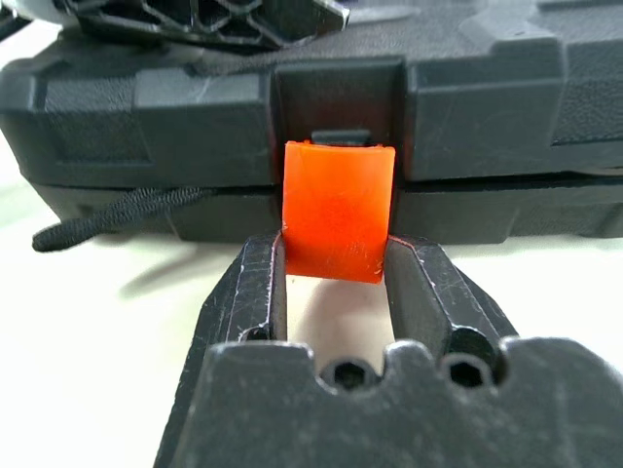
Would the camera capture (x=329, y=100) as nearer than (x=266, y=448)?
No

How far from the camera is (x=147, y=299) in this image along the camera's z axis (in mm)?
135

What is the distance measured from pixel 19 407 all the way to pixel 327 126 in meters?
0.12

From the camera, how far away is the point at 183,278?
0.14m

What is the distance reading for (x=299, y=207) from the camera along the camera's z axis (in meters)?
0.10

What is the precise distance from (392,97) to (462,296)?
2.24 inches

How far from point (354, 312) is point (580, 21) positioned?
4.11 inches

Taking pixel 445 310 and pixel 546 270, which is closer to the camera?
pixel 445 310

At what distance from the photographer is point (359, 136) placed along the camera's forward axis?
0.11 m

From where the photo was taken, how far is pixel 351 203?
98mm

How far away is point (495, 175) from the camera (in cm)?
11.0

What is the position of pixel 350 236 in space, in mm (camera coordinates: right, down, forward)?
(11, 1, 100)

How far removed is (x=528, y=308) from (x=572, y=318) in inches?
0.48

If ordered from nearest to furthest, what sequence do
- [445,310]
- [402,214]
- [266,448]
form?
[266,448] < [445,310] < [402,214]

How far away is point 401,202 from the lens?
11.4 centimetres

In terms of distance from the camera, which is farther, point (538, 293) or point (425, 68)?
point (538, 293)

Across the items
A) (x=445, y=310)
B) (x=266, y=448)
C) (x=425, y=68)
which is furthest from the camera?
(x=425, y=68)

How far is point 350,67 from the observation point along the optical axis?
9.9 centimetres

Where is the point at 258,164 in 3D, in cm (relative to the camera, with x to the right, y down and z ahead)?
(-1.4, -1.9, 10.6)

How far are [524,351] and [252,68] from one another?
0.09 meters

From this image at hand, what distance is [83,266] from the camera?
0.481ft

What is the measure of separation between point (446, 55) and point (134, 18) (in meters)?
0.09

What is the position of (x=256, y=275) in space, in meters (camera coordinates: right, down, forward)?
(-0.010, 0.008, 0.075)
